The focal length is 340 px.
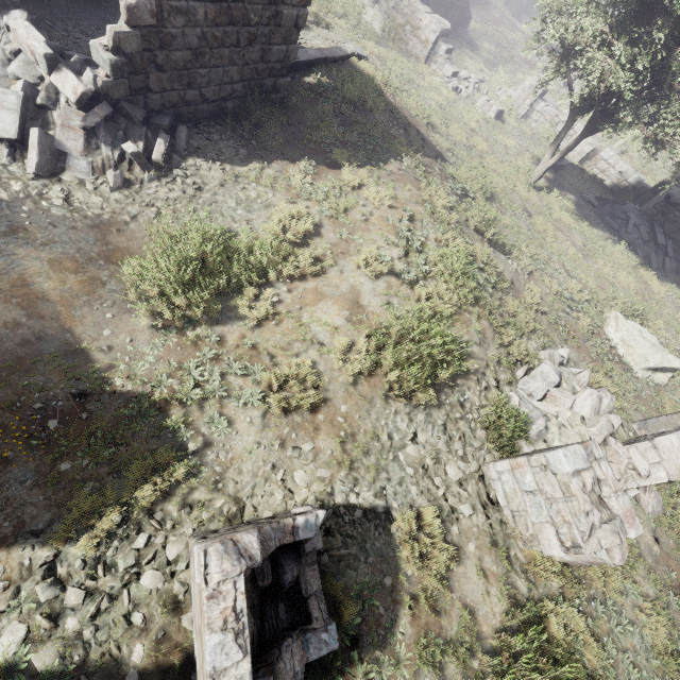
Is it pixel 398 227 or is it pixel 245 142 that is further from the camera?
pixel 245 142

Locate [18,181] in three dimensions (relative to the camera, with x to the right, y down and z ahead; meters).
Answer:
(-5.63, -2.78, 5.96)

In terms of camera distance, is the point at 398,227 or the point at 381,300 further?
the point at 398,227

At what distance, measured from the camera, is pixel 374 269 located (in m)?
7.12

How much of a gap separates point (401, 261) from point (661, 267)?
16155 millimetres

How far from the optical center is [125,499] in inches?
158

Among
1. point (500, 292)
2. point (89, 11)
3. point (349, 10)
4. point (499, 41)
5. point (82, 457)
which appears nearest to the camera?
point (82, 457)

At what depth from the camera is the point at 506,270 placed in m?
10.0

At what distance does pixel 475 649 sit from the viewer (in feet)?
13.9

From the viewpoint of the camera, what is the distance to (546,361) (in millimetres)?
7219

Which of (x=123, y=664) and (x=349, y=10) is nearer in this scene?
(x=123, y=664)

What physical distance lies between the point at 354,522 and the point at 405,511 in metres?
0.82

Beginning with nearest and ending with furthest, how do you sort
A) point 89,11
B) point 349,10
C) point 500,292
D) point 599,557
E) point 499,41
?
point 599,557 < point 500,292 < point 89,11 < point 349,10 < point 499,41

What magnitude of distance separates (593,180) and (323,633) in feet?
85.5

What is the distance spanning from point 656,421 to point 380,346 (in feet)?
23.4

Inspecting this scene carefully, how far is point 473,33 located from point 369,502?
41.2 metres

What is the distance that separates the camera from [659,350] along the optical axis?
1016cm

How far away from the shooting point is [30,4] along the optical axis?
29.0ft

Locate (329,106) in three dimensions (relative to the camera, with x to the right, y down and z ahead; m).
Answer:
(-0.32, -7.31, 10.66)

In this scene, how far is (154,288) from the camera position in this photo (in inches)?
213

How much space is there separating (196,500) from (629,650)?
6651 millimetres

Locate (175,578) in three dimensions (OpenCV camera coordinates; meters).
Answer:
(-1.81, 2.64, 3.76)

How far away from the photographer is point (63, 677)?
3.10 metres
